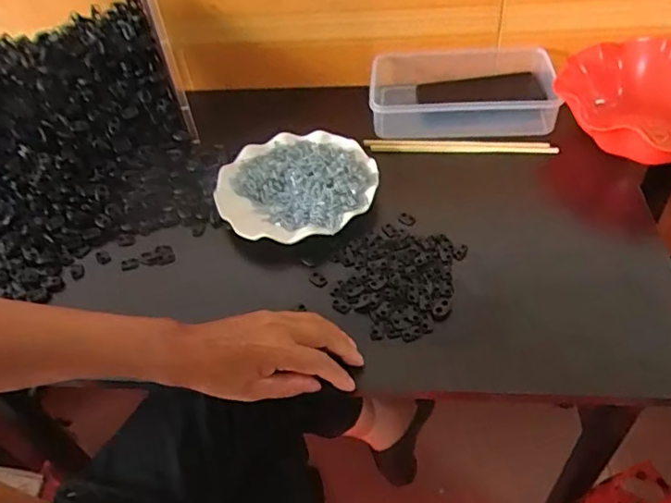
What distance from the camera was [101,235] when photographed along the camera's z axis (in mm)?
639

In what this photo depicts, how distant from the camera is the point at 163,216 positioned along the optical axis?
2.121 feet

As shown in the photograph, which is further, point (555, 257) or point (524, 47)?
point (524, 47)

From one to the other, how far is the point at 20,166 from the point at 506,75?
64.6 centimetres

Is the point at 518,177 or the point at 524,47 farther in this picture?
the point at 524,47

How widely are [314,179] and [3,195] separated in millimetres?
376

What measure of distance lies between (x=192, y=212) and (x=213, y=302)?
4.66 inches

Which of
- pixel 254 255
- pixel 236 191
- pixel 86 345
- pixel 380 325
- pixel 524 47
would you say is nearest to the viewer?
pixel 86 345

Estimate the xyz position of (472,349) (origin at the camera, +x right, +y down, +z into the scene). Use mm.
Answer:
(123, 89, 495)

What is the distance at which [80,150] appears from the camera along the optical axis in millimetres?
675

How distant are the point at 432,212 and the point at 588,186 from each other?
0.186 m

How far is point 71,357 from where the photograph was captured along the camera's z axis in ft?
1.402

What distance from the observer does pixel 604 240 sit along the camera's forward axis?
1.890ft

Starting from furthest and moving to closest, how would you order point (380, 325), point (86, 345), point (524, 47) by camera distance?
1. point (524, 47)
2. point (380, 325)
3. point (86, 345)

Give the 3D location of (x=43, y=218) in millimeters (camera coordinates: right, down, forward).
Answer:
(-342, -39, 652)

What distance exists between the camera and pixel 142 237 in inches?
25.12

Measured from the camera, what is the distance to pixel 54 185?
0.660 meters

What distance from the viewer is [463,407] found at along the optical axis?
115.2 centimetres

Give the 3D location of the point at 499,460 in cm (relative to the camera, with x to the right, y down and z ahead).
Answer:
(32.9, 42.1, 110.5)

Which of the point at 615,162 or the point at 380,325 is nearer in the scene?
the point at 380,325

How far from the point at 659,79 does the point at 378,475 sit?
92.2 cm

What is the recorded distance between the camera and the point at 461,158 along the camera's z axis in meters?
0.700

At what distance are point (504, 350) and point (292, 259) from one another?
0.769 ft
